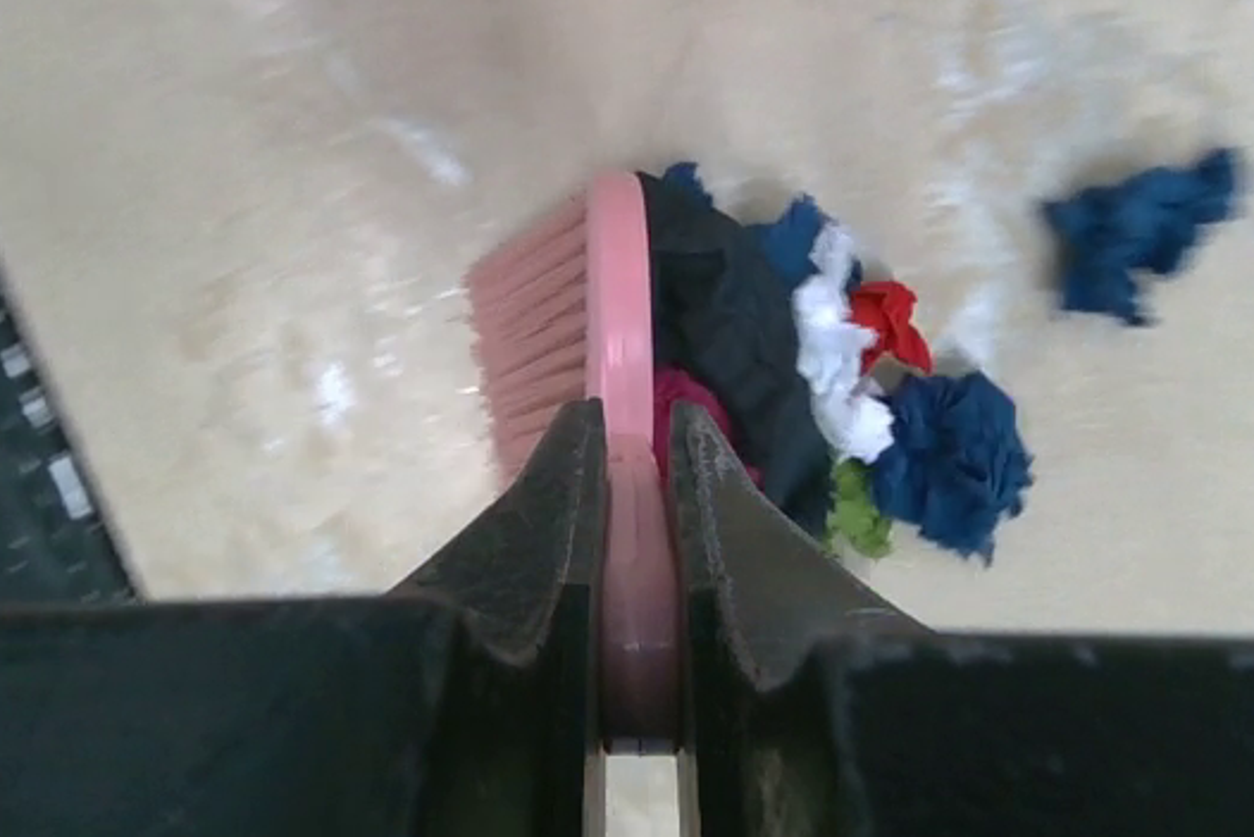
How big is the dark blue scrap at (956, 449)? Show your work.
Actual size ≈ 4.6 cm
Edge pixels: (930, 537), (979, 372)
Size in pixels = √((979 - 930)² + (537 - 372)²) = 172 px
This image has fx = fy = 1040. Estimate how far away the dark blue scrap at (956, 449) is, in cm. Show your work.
Depth = focal length × actual size / size in pixels = 1040 × 4.6 / 172 = 27.8 cm
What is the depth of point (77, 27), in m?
0.26
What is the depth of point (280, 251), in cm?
27.0
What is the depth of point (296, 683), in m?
0.03
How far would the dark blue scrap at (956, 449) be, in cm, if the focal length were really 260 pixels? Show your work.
Depth = focal length × actual size / size in pixels = 260 × 4.6 / 172 = 7.0 cm
